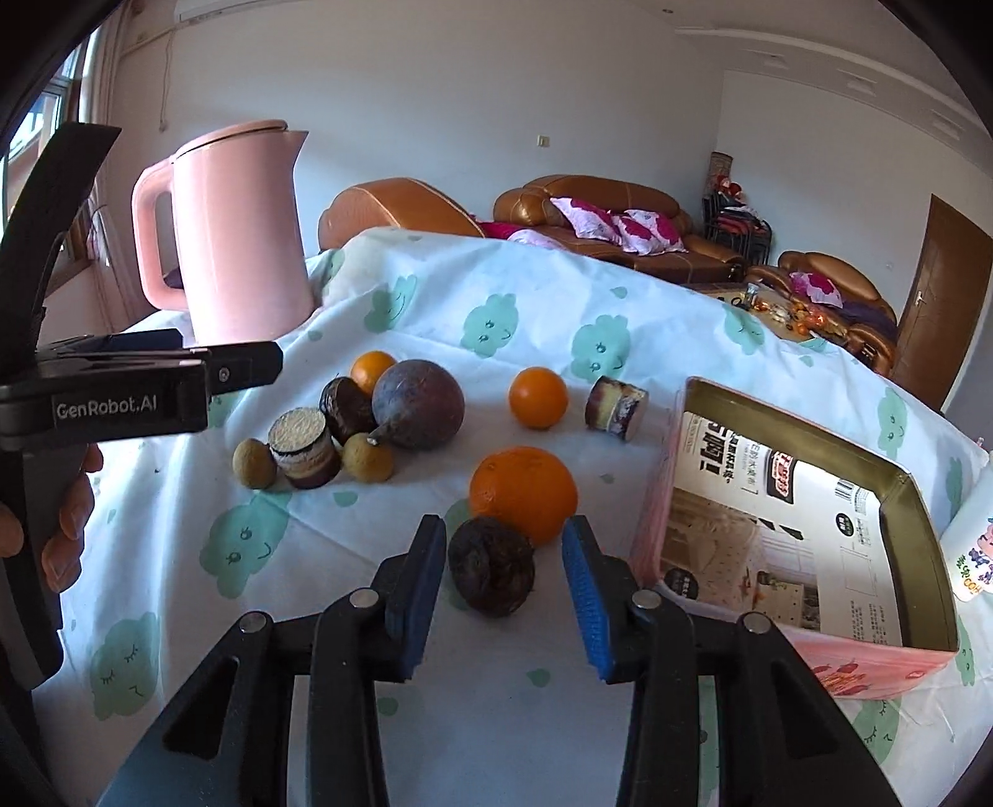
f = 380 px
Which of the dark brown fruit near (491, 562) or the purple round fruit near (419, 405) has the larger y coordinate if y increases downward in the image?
The dark brown fruit.

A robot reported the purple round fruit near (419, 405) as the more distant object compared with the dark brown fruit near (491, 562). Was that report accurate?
Yes.

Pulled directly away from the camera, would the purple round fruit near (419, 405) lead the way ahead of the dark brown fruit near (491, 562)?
Yes.

